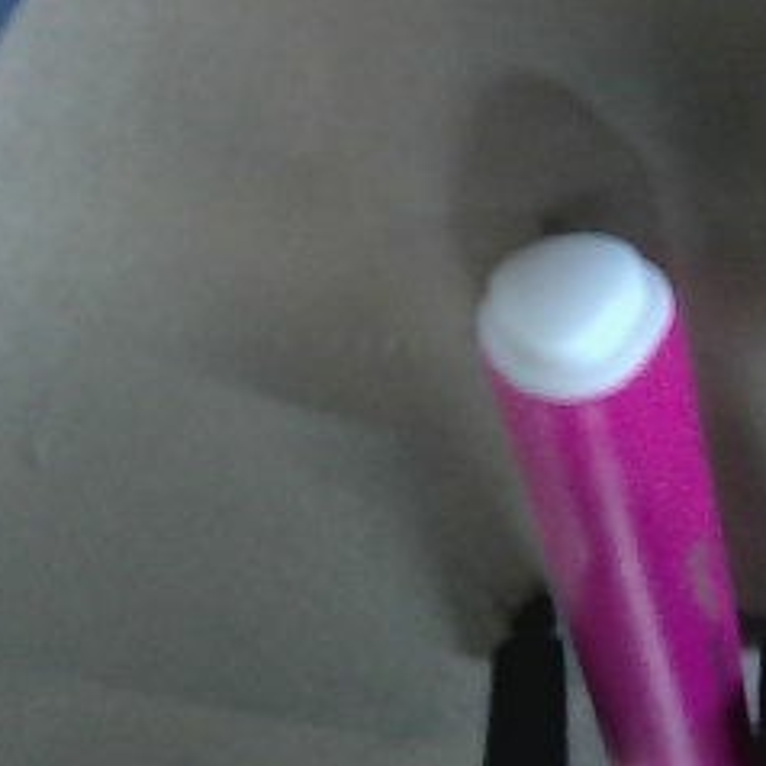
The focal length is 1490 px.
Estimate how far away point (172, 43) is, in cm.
10.6
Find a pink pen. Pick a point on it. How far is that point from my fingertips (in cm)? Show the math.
Where the fingertips would meet: pixel (663, 752), depth: about 16.0 cm
Pink pen: pixel (584, 339), depth: about 11.1 cm
Forward = object depth - fingertip depth = 11.1 - 16.0 = -4.9 cm
Right of the fingertips: about -0.9 cm
Down from the fingertips: about -4.9 cm
Distance = sqrt(forward^2 + right^2 + down^2) = sqrt((-4.9)^2 + (-0.9)^2 + (-4.9)^2) = 7.0 cm
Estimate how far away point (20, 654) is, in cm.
15.0
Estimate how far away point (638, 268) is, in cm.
11.4
